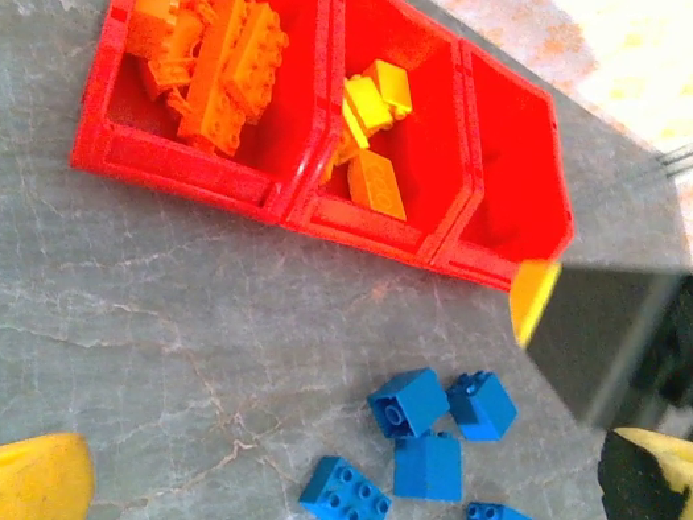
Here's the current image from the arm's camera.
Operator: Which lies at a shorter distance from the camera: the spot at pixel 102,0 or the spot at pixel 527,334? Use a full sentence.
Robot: Weighing the spot at pixel 102,0 against the spot at pixel 527,334 for camera distance, the nearer is the spot at pixel 527,334.
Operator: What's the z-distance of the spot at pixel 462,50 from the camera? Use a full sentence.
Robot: The camera is separated from the spot at pixel 462,50 by 405 millimeters.
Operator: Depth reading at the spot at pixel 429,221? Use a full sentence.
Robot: The spot at pixel 429,221 is at a depth of 374 millimeters.
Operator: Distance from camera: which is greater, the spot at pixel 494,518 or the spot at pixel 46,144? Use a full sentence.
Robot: Measured from the camera, the farther of the spot at pixel 494,518 and the spot at pixel 46,144 is the spot at pixel 494,518.
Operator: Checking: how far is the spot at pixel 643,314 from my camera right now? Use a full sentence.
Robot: The range from the camera to the spot at pixel 643,314 is 163 millimeters.
